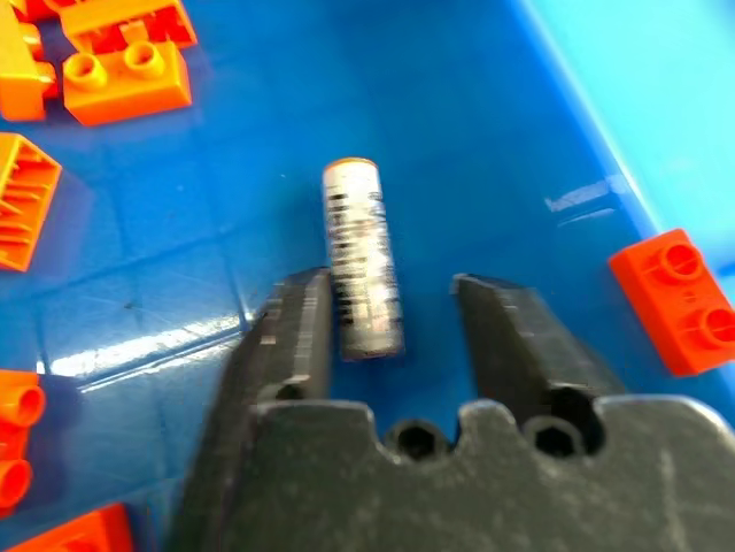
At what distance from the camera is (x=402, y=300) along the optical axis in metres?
0.113

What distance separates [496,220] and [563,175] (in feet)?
0.072

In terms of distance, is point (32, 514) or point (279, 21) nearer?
point (32, 514)

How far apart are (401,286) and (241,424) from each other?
0.060 meters

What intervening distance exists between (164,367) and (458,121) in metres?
0.102

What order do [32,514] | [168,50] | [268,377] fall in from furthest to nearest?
[168,50], [32,514], [268,377]

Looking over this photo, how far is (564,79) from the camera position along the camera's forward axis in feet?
0.418

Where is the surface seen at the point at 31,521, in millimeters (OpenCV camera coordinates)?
(-73, 55, 98)

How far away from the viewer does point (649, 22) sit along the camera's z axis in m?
0.131

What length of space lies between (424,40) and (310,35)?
3.5cm

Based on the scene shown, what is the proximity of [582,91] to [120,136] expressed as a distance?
0.432 ft

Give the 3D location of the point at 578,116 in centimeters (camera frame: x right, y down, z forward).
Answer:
(5.9, -4.3, 12.4)

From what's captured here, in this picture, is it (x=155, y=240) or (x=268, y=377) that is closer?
(x=268, y=377)

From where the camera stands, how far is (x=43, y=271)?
0.384 feet

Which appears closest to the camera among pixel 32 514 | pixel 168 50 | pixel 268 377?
pixel 268 377

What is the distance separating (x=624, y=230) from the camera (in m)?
0.114

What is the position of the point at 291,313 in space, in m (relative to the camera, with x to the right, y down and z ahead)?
(-0.013, 0.007, 0.084)

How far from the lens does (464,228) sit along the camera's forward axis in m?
0.120

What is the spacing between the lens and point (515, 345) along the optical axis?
0.240 feet

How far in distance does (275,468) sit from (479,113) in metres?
0.112

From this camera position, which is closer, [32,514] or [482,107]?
[32,514]

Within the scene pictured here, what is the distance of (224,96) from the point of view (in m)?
0.134

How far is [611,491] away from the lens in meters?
0.049
